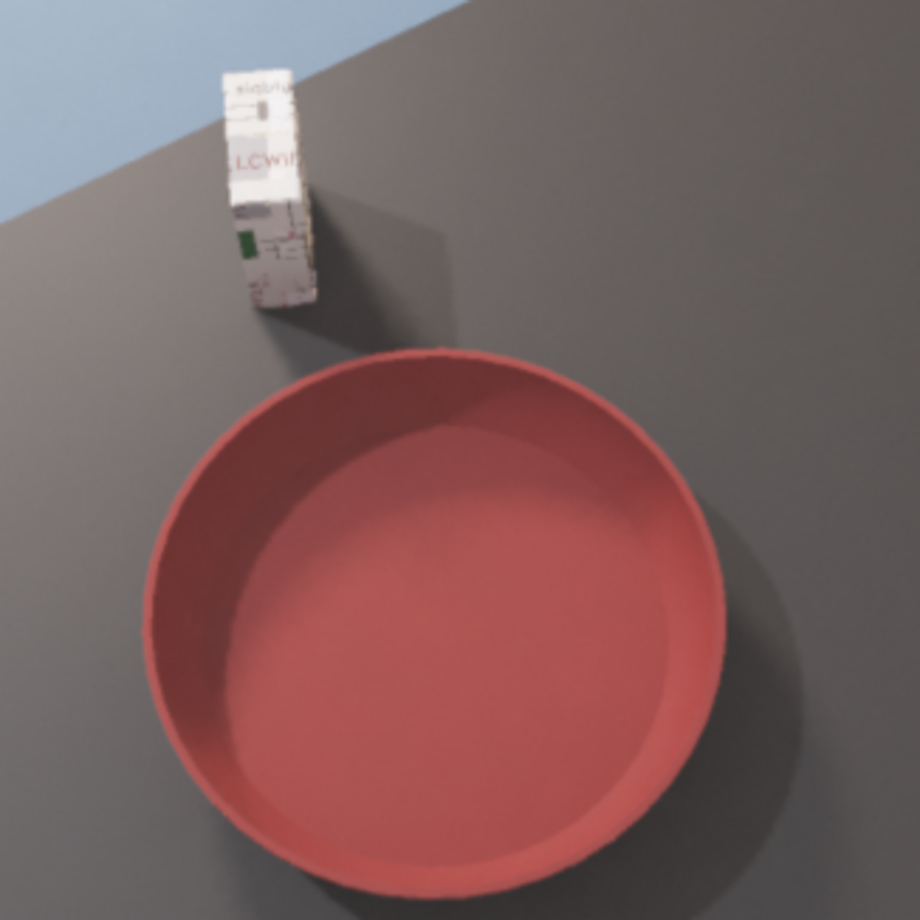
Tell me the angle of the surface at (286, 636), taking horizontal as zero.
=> 0°
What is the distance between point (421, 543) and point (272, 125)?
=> 4 inches
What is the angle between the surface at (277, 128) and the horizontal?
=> 1°
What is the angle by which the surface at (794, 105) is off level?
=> 0°
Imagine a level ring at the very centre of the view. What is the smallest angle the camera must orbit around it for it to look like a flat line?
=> 65°
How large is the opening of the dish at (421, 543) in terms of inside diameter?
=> 5 inches
